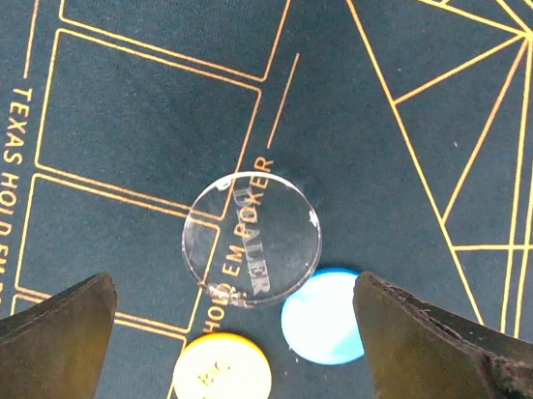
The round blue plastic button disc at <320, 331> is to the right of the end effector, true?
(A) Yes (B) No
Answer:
(A) Yes
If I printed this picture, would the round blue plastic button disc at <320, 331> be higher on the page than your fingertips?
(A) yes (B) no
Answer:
(B) no
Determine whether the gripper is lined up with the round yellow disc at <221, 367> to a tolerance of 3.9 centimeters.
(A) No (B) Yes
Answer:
(A) No
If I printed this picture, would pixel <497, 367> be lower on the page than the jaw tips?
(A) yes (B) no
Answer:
(A) yes
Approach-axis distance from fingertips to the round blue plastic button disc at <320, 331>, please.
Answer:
1.1 centimeters
